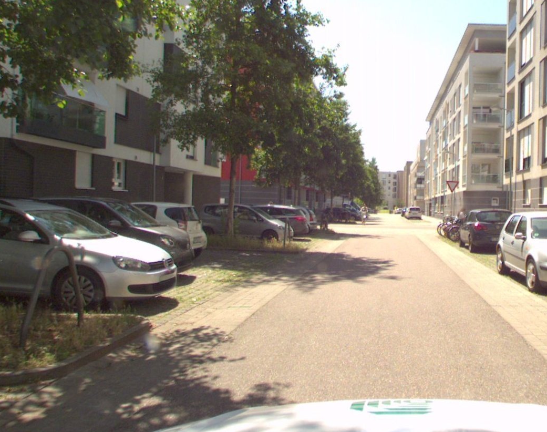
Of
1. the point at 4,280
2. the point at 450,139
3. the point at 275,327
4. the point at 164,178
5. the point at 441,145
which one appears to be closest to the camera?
the point at 275,327

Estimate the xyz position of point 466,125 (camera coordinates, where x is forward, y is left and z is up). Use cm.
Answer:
(4535, -1833, 839)

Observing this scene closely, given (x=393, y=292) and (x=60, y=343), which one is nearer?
(x=60, y=343)

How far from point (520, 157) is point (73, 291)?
83.6ft

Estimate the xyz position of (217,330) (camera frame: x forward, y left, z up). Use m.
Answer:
(6.59, 0.61, -1.39)

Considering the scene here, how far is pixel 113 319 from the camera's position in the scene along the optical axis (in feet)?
21.8

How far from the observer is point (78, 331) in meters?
5.83

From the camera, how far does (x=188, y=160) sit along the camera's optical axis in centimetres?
2732

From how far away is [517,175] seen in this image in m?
26.7

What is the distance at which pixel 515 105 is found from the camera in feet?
89.3

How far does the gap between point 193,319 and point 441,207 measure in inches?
2509

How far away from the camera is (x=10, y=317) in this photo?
667cm

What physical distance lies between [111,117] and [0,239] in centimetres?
1422

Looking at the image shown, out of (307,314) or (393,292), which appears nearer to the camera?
(307,314)

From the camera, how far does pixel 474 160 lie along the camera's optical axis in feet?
154

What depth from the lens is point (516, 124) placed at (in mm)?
26936

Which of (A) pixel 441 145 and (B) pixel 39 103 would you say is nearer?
(B) pixel 39 103

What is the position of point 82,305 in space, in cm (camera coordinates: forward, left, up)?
(755, 242, -117)

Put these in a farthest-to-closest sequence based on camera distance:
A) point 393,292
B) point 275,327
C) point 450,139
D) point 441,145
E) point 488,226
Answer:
1. point 441,145
2. point 450,139
3. point 488,226
4. point 393,292
5. point 275,327

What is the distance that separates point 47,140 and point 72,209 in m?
9.60

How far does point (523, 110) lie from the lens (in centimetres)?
2663

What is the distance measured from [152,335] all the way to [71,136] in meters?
13.3

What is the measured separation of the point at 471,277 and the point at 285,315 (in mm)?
4993
